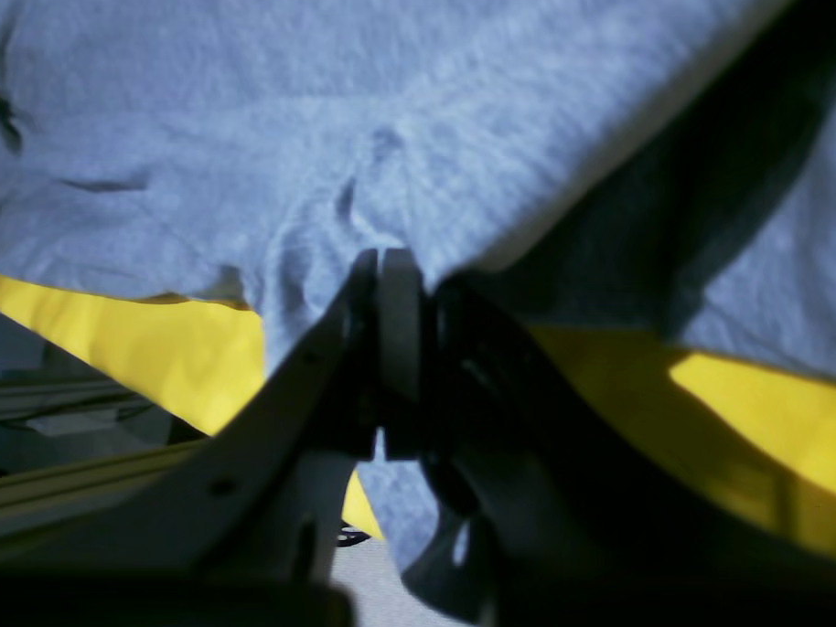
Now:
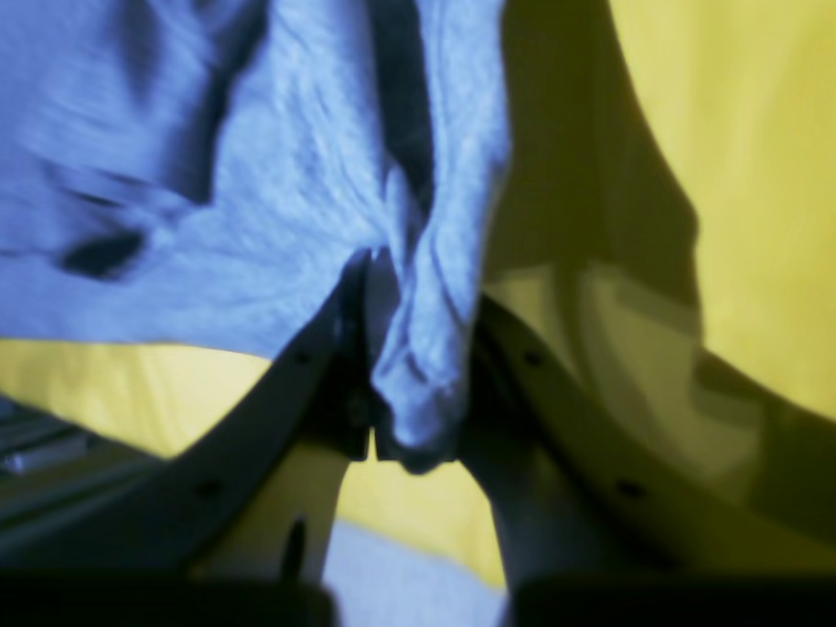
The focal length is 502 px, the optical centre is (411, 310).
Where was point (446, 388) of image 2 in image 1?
moved
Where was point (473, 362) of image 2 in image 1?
on the gripper
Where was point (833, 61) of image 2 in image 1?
out of view
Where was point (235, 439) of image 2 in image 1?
on the gripper
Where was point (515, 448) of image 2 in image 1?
on the gripper
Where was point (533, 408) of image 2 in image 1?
on the gripper
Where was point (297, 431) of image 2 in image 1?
on the gripper
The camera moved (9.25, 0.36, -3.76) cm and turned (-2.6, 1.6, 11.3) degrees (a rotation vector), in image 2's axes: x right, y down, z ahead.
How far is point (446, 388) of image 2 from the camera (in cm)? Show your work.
Same point in image 1: it moved, so can't triangulate
Depth ≈ 8.8 cm
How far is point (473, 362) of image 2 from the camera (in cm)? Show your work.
Same point in image 1: it moves with the camera, so can't triangulate
Depth ≈ 9.3 cm
